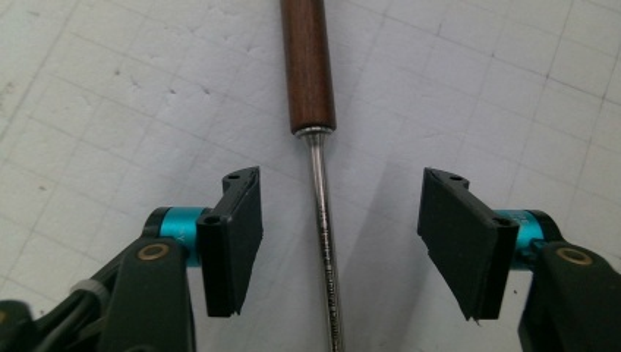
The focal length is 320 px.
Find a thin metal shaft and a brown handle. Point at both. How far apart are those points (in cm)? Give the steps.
Thin metal shaft: at (314, 135), depth ≈ 11.7 cm
Brown handle: at (306, 55), depth ≈ 11.6 cm
Gap in the image plane ≈ 3.0 cm
Depth gap = 11.7 − 11.6 = 0.1 cm
Distance = √(gap in the image plane² + depth gap²) = √(3.0² + 0.1²) = 3.0 cm
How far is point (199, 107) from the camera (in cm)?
13.0
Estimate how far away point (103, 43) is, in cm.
13.5
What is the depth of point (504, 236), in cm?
6.4
